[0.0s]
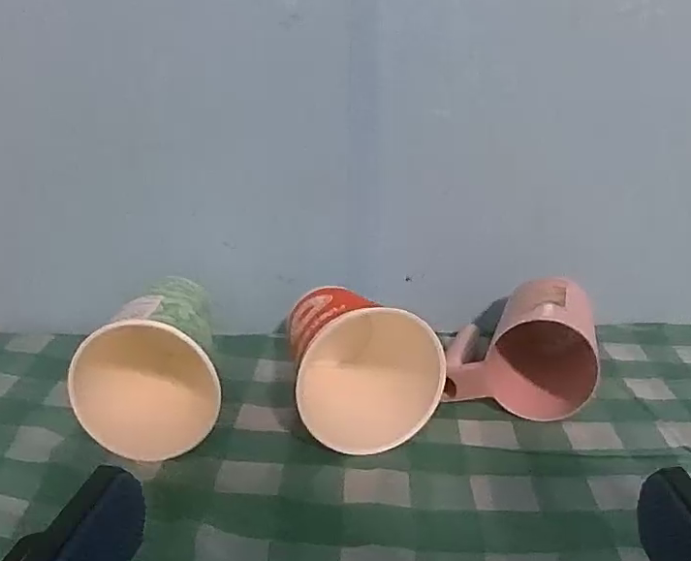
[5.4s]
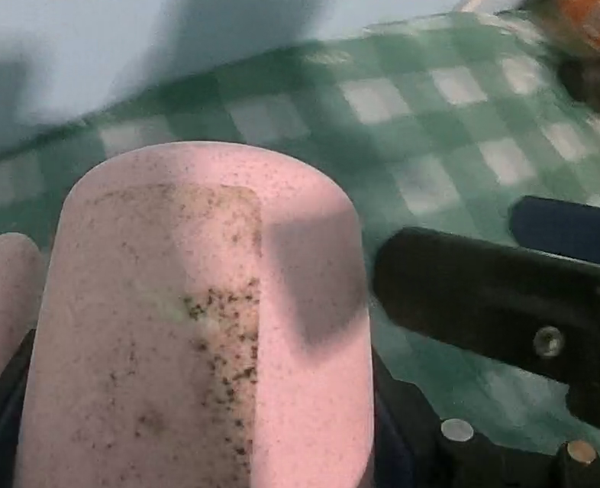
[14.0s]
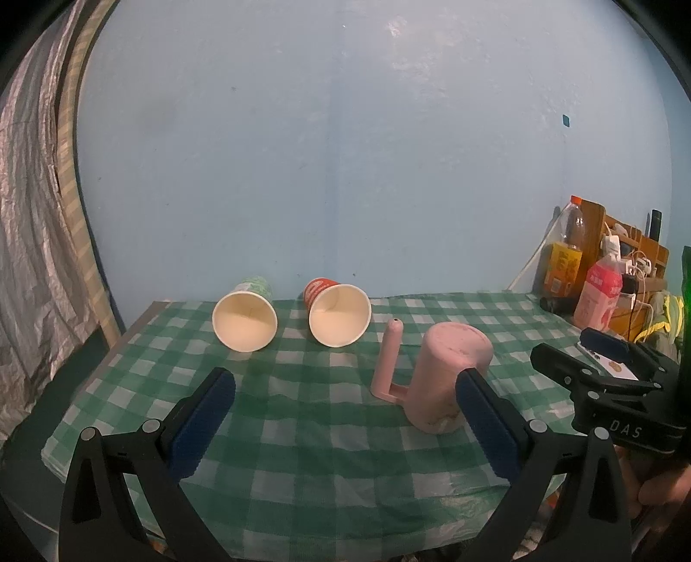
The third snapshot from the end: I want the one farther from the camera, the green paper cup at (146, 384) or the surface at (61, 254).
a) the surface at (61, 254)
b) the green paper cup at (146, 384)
a
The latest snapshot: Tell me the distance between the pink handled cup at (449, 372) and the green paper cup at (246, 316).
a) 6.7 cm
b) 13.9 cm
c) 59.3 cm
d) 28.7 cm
d
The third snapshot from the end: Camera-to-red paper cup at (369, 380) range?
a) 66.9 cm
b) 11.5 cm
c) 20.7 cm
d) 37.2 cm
d
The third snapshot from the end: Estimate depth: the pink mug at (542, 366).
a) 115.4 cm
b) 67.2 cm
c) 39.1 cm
c
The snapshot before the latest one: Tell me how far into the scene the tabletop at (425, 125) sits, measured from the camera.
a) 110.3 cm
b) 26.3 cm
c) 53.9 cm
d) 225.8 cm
b
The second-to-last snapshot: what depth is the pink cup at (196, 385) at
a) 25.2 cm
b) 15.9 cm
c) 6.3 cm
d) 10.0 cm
c
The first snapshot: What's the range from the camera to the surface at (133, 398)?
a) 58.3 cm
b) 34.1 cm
b
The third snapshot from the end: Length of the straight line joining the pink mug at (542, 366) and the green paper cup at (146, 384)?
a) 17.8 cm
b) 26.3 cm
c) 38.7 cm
b
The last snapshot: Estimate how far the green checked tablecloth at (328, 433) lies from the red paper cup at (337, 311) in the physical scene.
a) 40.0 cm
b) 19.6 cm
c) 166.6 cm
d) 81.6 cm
b
